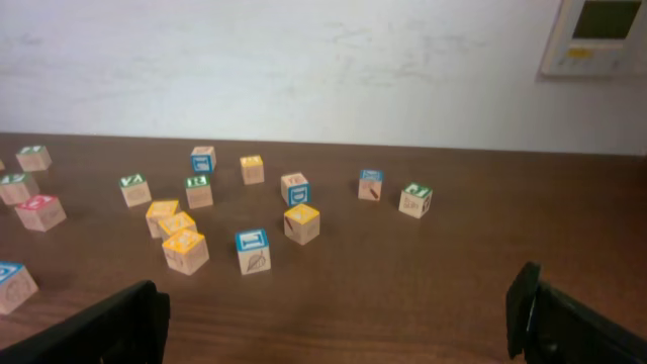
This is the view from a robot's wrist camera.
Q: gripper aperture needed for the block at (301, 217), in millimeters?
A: 39 mm
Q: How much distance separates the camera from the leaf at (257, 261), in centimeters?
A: 33.0 cm
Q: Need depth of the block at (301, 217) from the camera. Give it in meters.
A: 0.365 m
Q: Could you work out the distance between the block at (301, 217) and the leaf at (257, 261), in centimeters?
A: 6.8 cm
